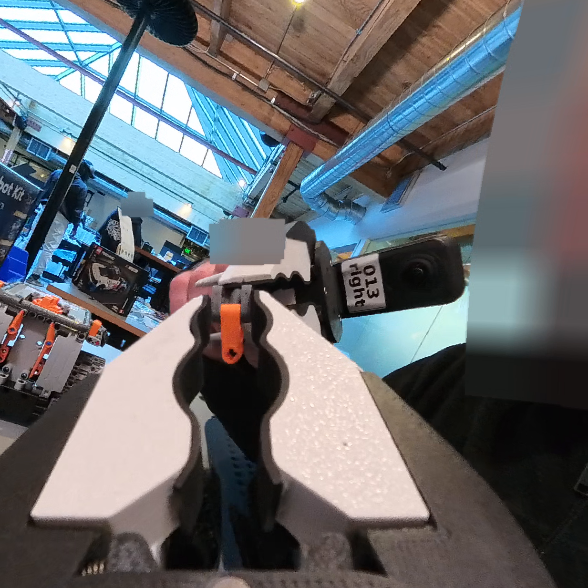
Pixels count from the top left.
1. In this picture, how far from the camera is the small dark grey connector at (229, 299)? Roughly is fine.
15 cm
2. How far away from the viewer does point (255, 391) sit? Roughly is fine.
37 cm
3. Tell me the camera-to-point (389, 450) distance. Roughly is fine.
8 cm
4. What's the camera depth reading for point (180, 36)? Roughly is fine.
173 cm
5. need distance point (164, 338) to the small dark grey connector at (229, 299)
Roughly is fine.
5 cm
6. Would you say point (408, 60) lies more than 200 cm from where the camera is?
yes
